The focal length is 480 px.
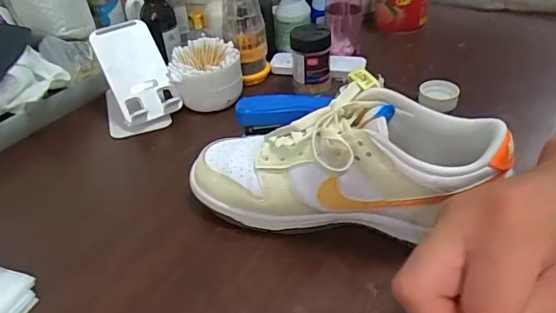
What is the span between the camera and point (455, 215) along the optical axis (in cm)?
23.2

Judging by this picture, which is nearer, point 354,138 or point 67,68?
point 354,138

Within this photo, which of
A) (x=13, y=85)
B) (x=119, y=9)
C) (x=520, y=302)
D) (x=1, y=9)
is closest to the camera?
(x=520, y=302)

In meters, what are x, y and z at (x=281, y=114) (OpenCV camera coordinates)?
(0.003, -0.040, 0.447)

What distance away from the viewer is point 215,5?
579mm

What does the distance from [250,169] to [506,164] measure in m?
0.18

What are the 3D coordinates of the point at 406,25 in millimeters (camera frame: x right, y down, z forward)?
(181, -185, 681)

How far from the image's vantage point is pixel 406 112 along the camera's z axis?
35.8 centimetres

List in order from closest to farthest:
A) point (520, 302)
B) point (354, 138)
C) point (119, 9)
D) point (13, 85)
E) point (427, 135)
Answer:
point (520, 302)
point (354, 138)
point (427, 135)
point (13, 85)
point (119, 9)

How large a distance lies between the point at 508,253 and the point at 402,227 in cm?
15.4

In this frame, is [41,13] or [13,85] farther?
[41,13]

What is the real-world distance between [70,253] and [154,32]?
0.28 meters

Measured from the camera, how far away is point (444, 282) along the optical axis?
0.22 metres

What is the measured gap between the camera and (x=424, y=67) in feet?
1.97

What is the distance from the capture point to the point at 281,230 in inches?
15.05

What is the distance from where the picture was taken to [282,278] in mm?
351

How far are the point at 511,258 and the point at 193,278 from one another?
225 millimetres

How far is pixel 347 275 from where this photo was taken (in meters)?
0.36

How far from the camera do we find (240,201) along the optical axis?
1.232 ft

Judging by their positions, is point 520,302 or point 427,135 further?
point 427,135

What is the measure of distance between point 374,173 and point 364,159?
0.01 m

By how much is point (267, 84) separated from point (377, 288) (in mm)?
330

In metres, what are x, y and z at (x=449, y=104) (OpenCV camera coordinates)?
(0.180, -0.055, 0.512)
